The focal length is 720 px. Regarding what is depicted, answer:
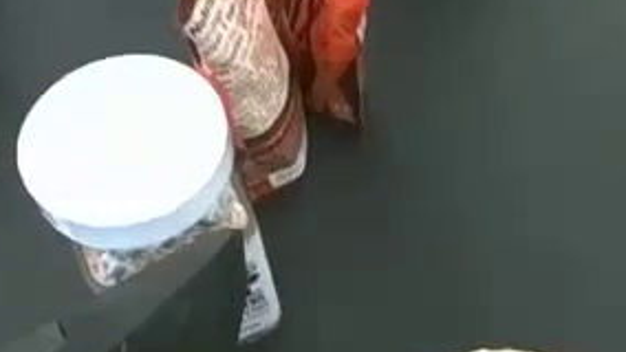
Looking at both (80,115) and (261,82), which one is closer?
(80,115)

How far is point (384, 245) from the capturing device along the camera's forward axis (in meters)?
0.261

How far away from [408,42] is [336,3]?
0.082 meters

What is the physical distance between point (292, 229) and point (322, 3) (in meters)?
0.083

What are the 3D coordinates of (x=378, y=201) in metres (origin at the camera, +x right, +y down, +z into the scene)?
(0.025, 0.009, 0.270)

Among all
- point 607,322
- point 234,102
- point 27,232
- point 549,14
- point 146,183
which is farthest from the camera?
point 549,14

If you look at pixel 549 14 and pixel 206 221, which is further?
pixel 549 14

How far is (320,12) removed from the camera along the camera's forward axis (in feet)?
0.794

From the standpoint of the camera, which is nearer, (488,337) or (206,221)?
(206,221)

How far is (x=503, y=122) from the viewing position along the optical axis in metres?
0.285

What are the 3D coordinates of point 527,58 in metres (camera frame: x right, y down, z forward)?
(0.094, -0.051, 0.300)

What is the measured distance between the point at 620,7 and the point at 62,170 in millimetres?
259

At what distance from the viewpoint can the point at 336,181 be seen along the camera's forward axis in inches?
10.85

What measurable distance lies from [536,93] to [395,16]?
0.072 m

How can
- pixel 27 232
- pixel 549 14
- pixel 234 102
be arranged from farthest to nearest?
pixel 549 14, pixel 27 232, pixel 234 102

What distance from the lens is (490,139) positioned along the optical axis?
0.281 m

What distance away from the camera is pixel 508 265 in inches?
10.03

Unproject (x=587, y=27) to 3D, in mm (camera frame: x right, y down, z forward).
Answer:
(123, -67, 307)

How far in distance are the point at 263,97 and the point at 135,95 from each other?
2.48 inches

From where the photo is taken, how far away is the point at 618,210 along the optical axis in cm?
26.2

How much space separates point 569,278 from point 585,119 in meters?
0.071

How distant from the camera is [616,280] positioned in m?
0.249

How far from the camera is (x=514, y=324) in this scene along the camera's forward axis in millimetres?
244
